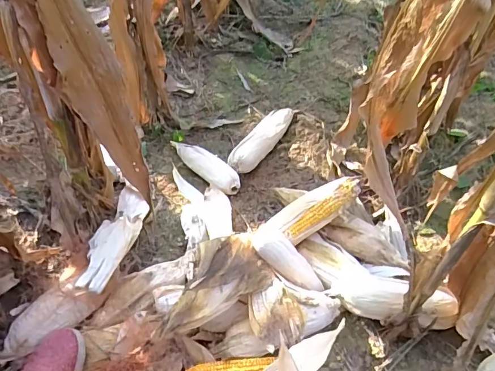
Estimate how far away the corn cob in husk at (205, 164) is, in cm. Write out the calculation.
Endpoints: (170, 141), (237, 192)
Real size ≈ 20.2 cm
Size in pixels = √((237 − 170)² + (192 − 141)²) = 84 px
Focal length ≈ 420 px
Depth = focal length × real size ÷ size in pixels = 420 × 20.2 ÷ 84 = 101.0 cm
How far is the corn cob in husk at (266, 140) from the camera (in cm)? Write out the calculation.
Endpoints: (291, 108), (234, 169)
Real size ≈ 20.4 cm
Size in pixels = √((291 − 234)² + (169 − 108)²) = 83 px
Depth = focal length × real size ÷ size in pixels = 420 × 20.4 ÷ 83 = 103.2 cm
